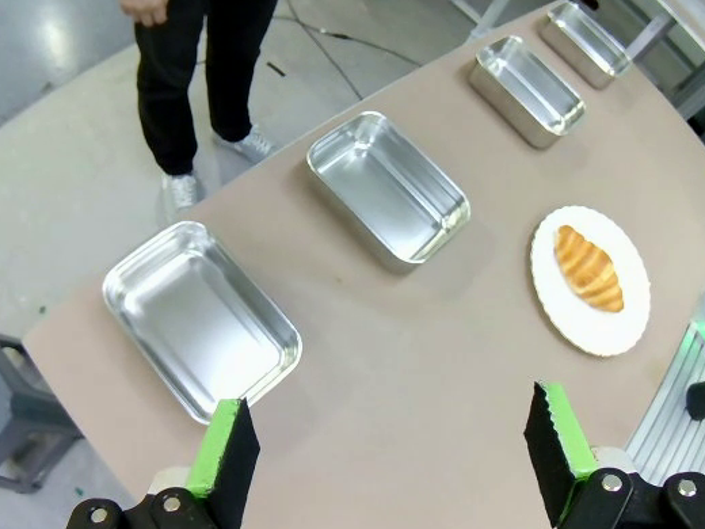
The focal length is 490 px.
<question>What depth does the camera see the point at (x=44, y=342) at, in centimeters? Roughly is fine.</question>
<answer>45 centimeters.</answer>
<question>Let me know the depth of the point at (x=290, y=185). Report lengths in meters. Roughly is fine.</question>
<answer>Approximately 0.58 meters.</answer>
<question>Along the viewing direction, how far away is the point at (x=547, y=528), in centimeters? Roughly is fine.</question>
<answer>About 51 centimeters.</answer>
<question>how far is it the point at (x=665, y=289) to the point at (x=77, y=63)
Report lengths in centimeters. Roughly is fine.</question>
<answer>My estimate is 197 centimeters.</answer>
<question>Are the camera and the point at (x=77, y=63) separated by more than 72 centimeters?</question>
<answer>yes</answer>
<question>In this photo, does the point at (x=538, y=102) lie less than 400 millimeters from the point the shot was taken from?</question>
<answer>no</answer>
